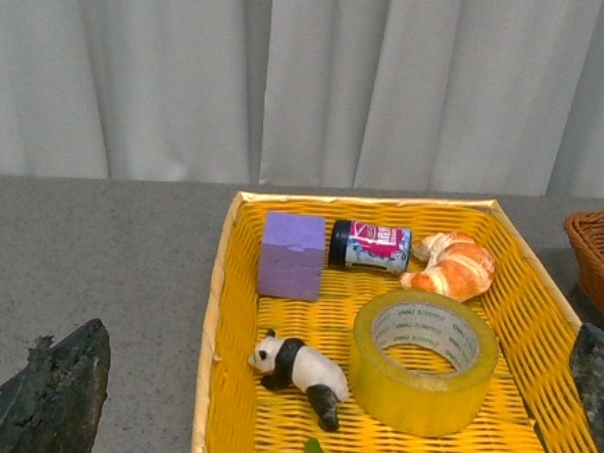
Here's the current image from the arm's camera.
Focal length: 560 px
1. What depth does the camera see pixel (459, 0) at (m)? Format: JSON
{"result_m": 0.61}
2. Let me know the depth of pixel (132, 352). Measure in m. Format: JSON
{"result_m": 0.47}
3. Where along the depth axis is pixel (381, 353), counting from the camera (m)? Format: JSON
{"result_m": 0.41}
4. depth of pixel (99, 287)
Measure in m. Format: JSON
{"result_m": 0.53}
